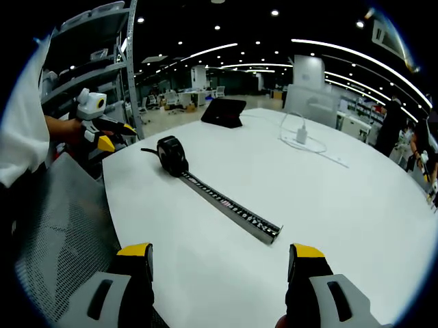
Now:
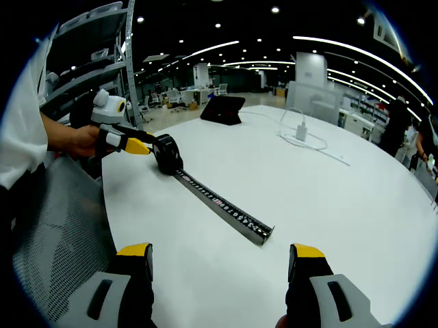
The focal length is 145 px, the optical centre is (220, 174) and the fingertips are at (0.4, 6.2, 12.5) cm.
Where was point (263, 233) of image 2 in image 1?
[272, 232]
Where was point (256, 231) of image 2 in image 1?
[265, 231]
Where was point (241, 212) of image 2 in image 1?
[250, 213]
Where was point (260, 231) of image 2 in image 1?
[269, 231]
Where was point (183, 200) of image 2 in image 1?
[189, 201]
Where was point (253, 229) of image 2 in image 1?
[262, 229]
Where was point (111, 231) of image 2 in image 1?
[116, 234]
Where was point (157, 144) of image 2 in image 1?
[163, 146]
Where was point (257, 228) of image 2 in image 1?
[266, 228]
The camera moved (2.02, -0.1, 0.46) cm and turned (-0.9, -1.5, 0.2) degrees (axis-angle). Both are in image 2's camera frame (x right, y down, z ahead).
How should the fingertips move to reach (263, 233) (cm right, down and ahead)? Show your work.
In image 1: (272, 232)
Lens distortion: too large to triangulate
Estimated depth ≈ 18.3 cm
Right of the camera ≈ 5.9 cm
Down from the camera ≈ 8.2 cm
Offset = (right, down, depth) - fingertips = (5.9, 8.2, 18.3) - (0.4, 6.2, 12.5) = (5.5, 2.0, 5.8) cm
Is that point where the fingertips would close? no
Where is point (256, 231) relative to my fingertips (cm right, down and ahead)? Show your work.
In image 1: (265, 231)
Lens distortion: too large to triangulate
Estimated depth ≈ 18.8 cm
Right of the camera ≈ 5.0 cm
Down from the camera ≈ 8.0 cm
Offset = (right, down, depth) - fingertips = (5.0, 8.0, 18.8) - (0.4, 6.2, 12.5) = (4.6, 1.8, 6.3) cm
Is that point where the fingertips would close? no
